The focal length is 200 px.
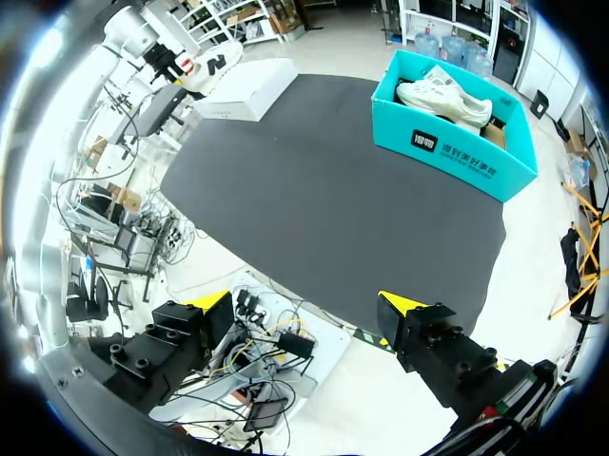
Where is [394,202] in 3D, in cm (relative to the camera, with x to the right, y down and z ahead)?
(19.9, -4.8, 42.1)

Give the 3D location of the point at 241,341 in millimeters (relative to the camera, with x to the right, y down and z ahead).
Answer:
(-389, 706, 1018)

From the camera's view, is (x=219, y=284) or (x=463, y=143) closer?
(x=463, y=143)

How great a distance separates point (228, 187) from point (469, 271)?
2.232 ft

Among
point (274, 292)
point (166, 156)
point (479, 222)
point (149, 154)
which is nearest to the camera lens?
point (479, 222)

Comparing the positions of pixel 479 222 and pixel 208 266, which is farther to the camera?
pixel 208 266

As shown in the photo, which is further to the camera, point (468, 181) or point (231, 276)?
point (231, 276)

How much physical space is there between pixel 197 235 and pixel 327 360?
1.407 m

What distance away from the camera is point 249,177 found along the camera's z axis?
1.842 ft

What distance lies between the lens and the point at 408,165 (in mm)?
432

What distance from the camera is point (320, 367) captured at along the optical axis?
3.030 feet

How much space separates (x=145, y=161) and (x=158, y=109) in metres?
1.930

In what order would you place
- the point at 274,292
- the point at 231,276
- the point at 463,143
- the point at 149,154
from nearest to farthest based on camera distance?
1. the point at 463,143
2. the point at 274,292
3. the point at 231,276
4. the point at 149,154

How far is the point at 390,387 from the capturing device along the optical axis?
32.17 inches

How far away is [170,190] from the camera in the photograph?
2.255 feet

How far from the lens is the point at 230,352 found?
0.933m

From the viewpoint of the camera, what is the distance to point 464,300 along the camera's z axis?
31.2 cm

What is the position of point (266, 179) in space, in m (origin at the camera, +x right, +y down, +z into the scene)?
(-0.108, -0.125, 0.540)

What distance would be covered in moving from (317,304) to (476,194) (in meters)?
0.468

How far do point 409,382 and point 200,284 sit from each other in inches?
65.44

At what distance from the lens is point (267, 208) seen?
0.511 metres

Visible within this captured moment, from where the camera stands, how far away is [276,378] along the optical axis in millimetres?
773

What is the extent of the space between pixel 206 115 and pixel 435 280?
1.028 meters
